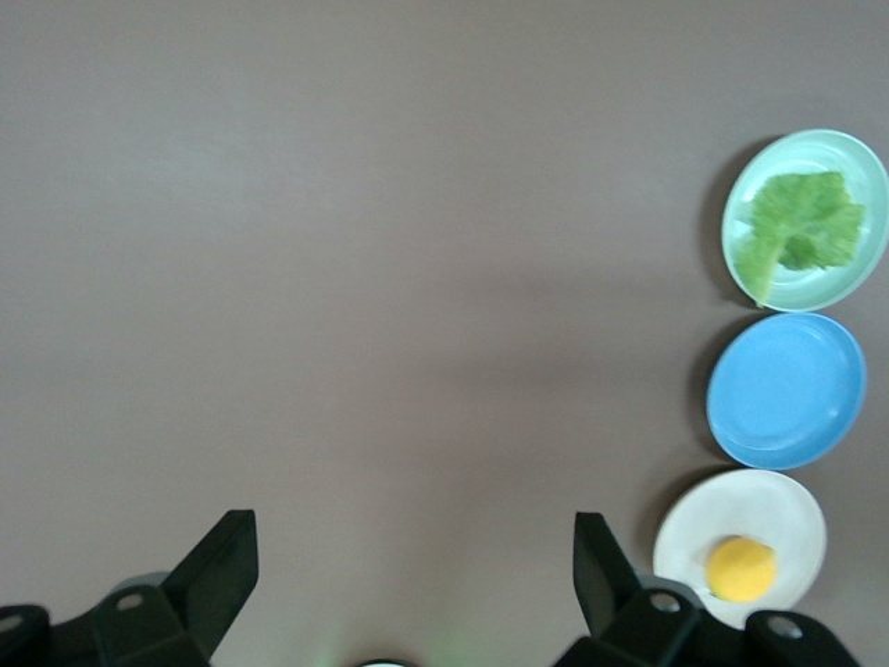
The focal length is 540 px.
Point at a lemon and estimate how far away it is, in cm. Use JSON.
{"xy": [741, 570], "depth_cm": 67.1}
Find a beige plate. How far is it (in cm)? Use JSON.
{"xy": [738, 502], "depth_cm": 68.5}
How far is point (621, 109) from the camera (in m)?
0.574
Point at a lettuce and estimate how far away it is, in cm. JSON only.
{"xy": [802, 228], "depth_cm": 59.9}
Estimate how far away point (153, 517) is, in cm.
62.7
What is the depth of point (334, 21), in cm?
53.1
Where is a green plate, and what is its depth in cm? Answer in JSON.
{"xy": [834, 288], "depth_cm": 62.1}
